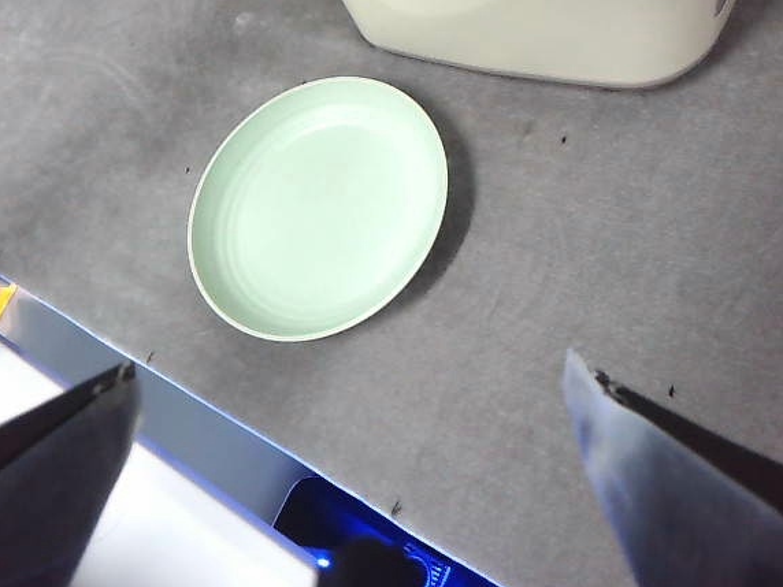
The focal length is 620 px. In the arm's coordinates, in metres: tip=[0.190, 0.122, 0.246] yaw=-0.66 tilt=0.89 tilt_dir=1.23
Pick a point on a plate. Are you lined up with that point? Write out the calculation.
Plate: pixel (318, 203)
Where the gripper would land if lowered vertically: (513, 490)
Gap right in the image ≈ -0.116 m
Gap up in the image ≈ 0.197 m
Image right, in the arm's axes = (cos(yaw), sin(yaw)) = (cos(-0.66), sin(-0.66)) = (0.790, -0.613)
Image up, in the arm's axes = (-sin(yaw), cos(yaw)) = (0.613, 0.790)
Move = gap right × image right + gap up × image up = -0.116 × (0.790, -0.613) + 0.197 × (0.613, 0.790) = (0.029, 0.227) m
Goal = tip + move = (0.190, 0.122) + (0.029, 0.227) = (0.219, 0.349) m
Length of the move = √(0.029² + 0.227²) = 0.229 m
Lined up (within 0.02 m)? 0.229 ≥ 0.02, so no
